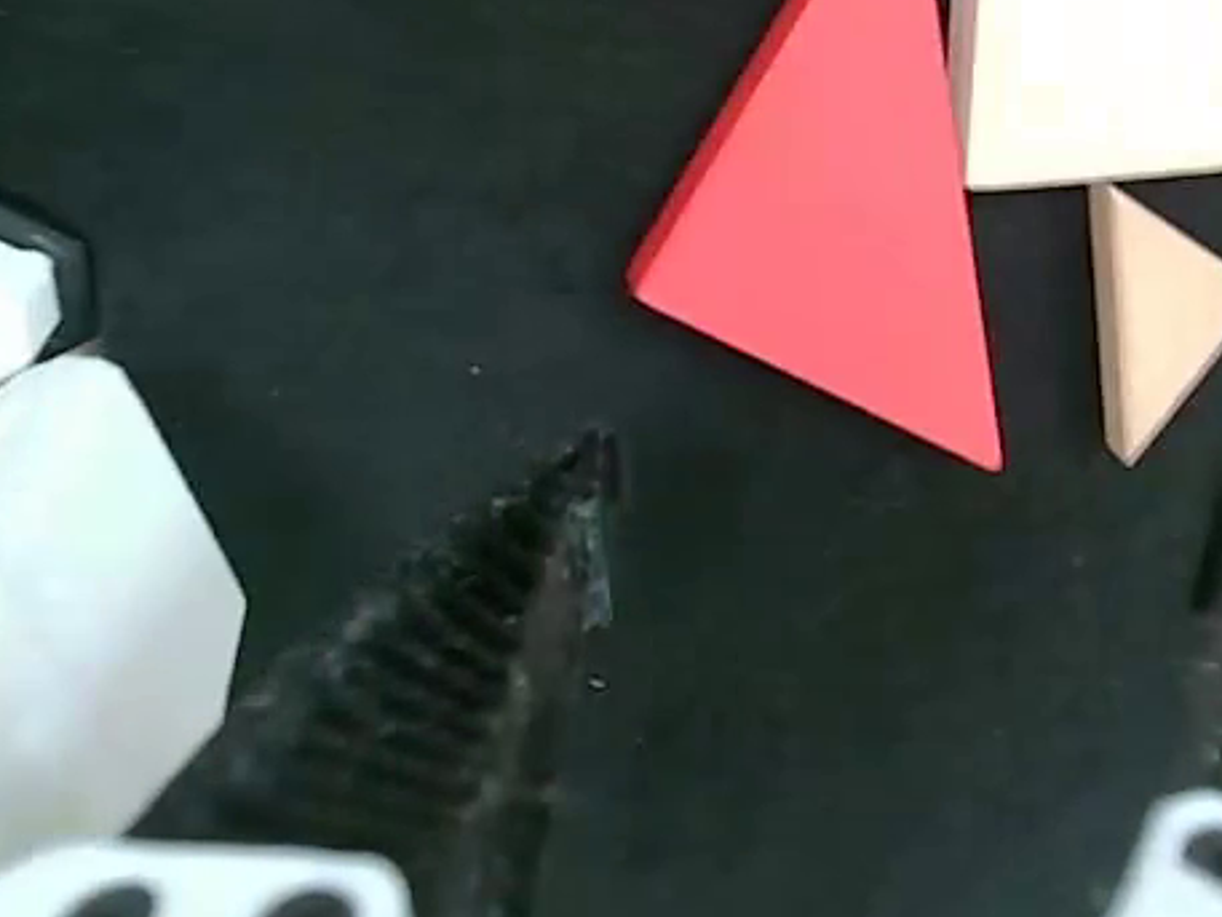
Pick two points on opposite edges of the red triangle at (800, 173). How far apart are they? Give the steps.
True size ≈ 4.2 cm
Opposite edges: (668, 192), (962, 150)
Apparent size = √((962 - 668)² + (192 - 150)²) = 297 px
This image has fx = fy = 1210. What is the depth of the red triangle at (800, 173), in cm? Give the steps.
Depth = focal length · true size / apparent size = 1210 · 4.2 / 297 = 17.1 cm
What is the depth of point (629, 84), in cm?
16.2
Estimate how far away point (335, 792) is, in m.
0.085
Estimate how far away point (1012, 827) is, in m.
0.254
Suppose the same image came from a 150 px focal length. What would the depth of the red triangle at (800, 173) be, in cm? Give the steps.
Depth = focal length · true size / apparent size = 150 · 4.2 / 297 = 2.1 cm
